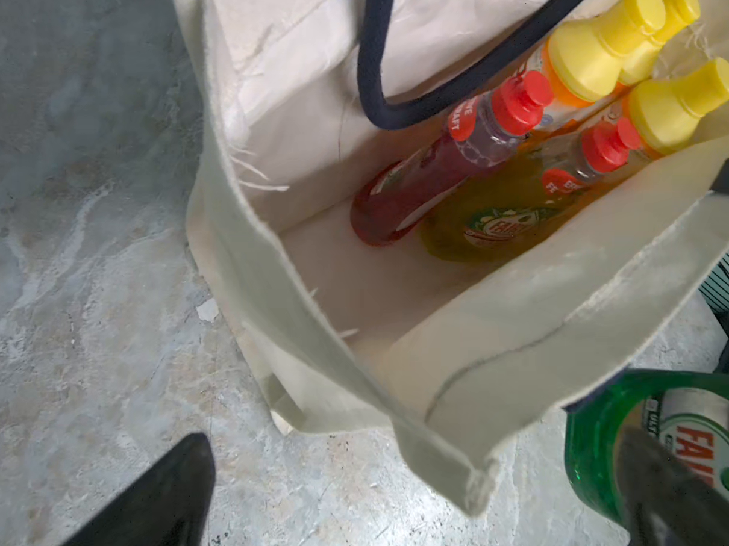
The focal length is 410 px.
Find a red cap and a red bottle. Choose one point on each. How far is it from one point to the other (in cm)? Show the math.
Red cap: pixel (520, 100), depth ≈ 23.2 cm
Red bottle: pixel (488, 125), depth ≈ 24.0 cm
Difference in the image plane ≈ 2.1 cm
Depth difference = 24.0 - 23.2 = 0.8 cm
Straight-line distance = √(difference in the image plane² + depth difference²) = √(2.1² + 0.8²) = 2.2 cm
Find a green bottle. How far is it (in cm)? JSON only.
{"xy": [713, 413], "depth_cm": 21.7}
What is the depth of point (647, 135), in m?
0.28
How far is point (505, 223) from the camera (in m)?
0.33
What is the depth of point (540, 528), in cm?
36.8
